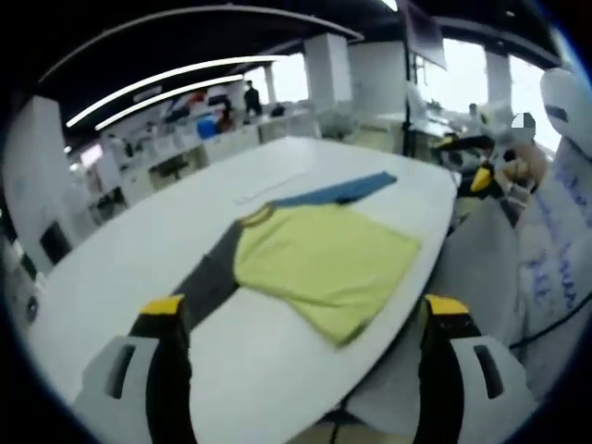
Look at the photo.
| shallower of the surface at (198, 314) and the surface at (231, 58) | surface at (198, 314) |
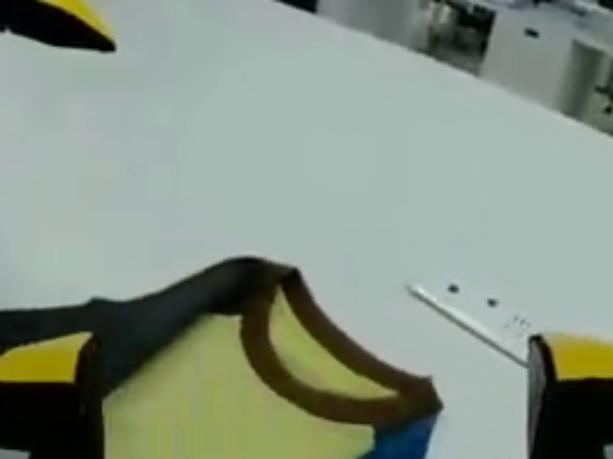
| shallower of the surface at (26, 179) and the surface at (82, 297) | surface at (82, 297) |
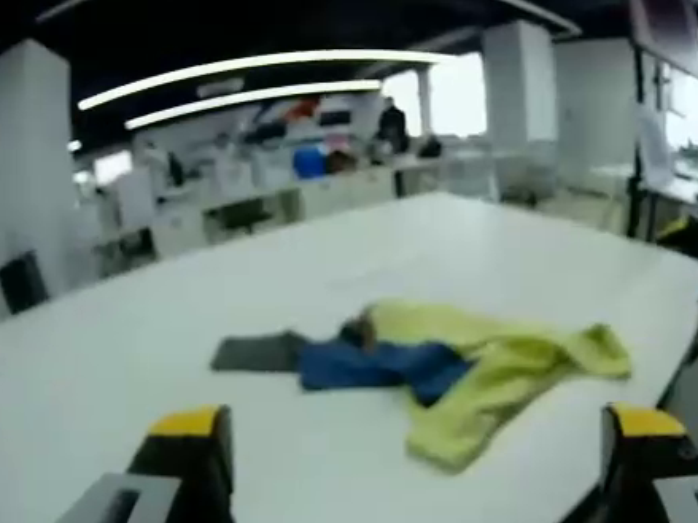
| shallower of the surface at (197, 402) and the surface at (577, 447) | surface at (577, 447) |
